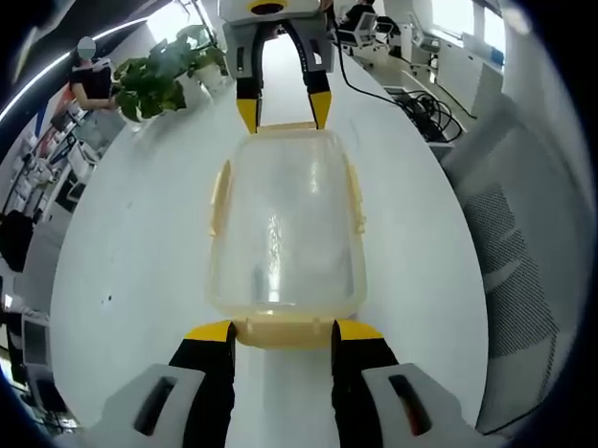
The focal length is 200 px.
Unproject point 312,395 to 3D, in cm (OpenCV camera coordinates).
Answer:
(1.6, 17.4, 15.0)

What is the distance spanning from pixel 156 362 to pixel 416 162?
1.577 ft

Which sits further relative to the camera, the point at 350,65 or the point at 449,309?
the point at 350,65

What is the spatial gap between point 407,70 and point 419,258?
10.384ft

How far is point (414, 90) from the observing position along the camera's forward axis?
0.466 metres

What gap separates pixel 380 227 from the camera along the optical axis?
227mm

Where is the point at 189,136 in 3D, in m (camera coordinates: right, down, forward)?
(-0.266, -0.216, 0.411)

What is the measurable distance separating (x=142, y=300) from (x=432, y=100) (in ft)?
2.591

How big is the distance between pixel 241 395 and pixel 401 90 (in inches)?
33.04

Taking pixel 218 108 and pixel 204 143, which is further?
pixel 218 108

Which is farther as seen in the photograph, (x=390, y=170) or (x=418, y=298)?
(x=390, y=170)

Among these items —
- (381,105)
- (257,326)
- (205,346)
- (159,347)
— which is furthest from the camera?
(381,105)

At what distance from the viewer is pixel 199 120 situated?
442mm

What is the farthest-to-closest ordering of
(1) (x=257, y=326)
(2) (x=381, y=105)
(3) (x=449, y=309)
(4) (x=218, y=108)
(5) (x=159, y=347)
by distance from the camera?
(4) (x=218, y=108) > (2) (x=381, y=105) > (5) (x=159, y=347) > (3) (x=449, y=309) > (1) (x=257, y=326)

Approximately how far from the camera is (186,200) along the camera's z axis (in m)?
0.303

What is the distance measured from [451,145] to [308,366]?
1.795 ft

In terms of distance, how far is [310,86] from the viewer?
0.511 ft

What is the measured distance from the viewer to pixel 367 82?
402 mm

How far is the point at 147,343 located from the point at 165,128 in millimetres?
592

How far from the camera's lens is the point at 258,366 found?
0.173 metres

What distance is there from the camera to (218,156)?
34.0 centimetres

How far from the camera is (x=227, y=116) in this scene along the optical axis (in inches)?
16.35

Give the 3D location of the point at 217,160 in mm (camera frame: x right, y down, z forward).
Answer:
(-148, -117, 336)
